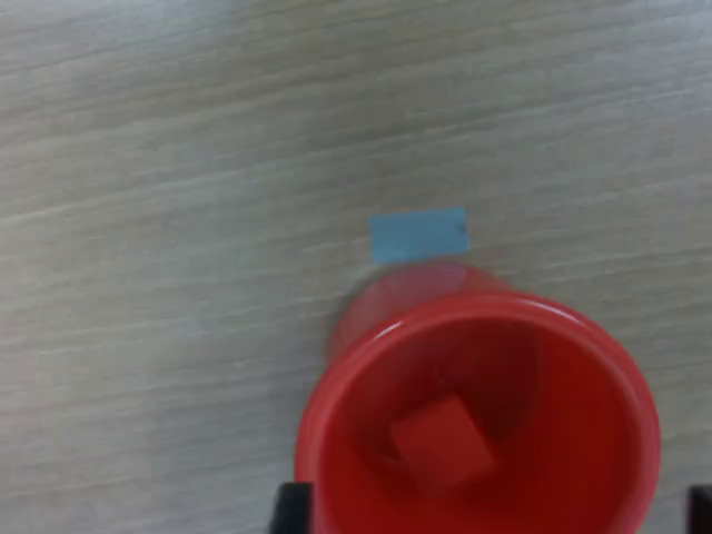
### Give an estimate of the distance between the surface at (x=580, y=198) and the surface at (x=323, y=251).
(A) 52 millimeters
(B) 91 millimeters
B

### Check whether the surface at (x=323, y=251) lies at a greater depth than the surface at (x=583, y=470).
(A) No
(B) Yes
B

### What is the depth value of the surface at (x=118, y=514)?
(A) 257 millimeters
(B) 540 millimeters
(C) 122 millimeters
A

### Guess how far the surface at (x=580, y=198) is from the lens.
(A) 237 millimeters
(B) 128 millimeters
A

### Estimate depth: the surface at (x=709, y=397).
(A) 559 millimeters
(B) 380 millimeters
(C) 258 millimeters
C

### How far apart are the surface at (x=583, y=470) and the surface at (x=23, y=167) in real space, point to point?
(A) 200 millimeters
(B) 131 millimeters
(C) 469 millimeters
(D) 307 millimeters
A

